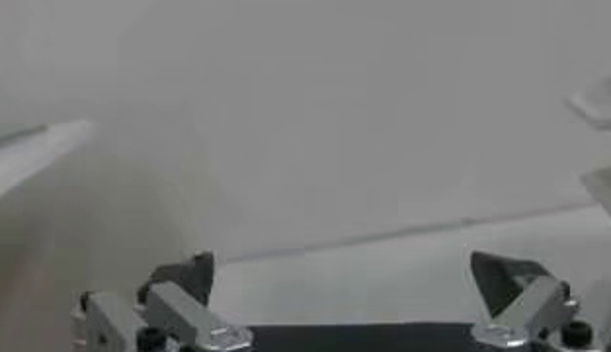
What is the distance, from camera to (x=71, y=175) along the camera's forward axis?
30.54 inches

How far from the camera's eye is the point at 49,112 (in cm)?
75.5

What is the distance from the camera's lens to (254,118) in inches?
28.90

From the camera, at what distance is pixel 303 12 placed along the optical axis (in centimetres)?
69.5

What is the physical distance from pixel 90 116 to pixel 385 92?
34.5 centimetres

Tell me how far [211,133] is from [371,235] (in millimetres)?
220

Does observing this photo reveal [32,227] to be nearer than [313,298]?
No

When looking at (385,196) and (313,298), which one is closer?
(313,298)

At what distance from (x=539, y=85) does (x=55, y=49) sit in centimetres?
55.0

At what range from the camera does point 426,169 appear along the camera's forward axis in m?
0.732

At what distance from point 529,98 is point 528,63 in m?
0.039

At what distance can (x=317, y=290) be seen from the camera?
2.176ft

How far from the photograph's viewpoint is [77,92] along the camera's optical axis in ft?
2.446

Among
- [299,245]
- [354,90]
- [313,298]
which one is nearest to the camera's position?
[313,298]

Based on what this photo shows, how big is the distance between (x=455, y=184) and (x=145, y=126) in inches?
14.36

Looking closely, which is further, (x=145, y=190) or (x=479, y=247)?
(x=145, y=190)

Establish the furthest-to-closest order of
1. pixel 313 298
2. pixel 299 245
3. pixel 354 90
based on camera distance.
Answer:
1. pixel 299 245
2. pixel 354 90
3. pixel 313 298

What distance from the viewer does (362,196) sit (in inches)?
29.44

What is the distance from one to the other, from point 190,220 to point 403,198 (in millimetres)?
253

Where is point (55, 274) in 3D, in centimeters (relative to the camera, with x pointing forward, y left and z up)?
(81.6, 31.2, -12.1)

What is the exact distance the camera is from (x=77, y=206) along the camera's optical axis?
0.786m

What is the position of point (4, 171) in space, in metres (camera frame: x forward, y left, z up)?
(0.494, 0.231, 0.004)

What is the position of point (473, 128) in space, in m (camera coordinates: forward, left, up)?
(0.713, -0.188, 0.054)
